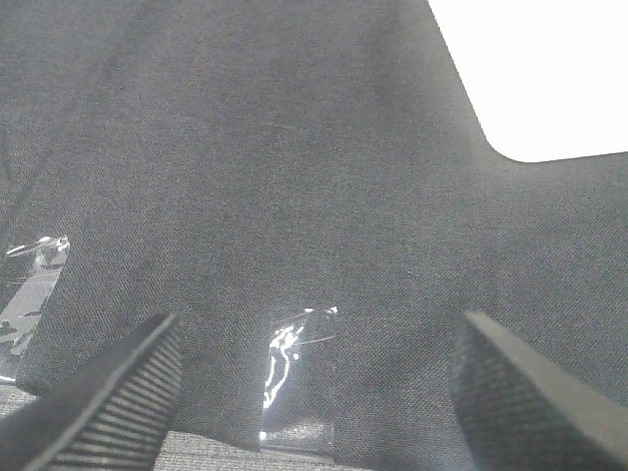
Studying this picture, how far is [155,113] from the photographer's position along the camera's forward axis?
0.462 m

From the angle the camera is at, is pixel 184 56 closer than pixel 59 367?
No

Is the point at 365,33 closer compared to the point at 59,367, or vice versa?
the point at 59,367

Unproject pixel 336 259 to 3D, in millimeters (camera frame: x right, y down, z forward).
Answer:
(17, 18, 380)

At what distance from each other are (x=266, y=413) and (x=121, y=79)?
1.142ft

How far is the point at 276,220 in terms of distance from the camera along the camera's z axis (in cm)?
39.9

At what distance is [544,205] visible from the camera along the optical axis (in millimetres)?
399

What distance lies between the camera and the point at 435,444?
0.314 meters

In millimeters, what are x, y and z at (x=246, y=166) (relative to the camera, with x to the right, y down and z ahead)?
(-58, -59, 428)

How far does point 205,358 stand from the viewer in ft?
1.130

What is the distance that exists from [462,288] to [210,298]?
0.182 meters

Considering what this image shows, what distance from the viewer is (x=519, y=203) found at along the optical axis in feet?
1.314

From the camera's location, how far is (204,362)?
0.343 meters

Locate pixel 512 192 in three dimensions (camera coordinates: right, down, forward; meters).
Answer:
(0.160, -0.035, 0.406)

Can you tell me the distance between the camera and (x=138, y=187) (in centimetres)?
41.8

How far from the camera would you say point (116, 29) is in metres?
0.527

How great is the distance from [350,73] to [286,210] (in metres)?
0.169

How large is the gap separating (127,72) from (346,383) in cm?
36.5

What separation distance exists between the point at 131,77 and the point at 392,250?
1.009 ft

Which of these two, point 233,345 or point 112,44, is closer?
point 233,345

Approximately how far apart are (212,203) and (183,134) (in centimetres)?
8.3
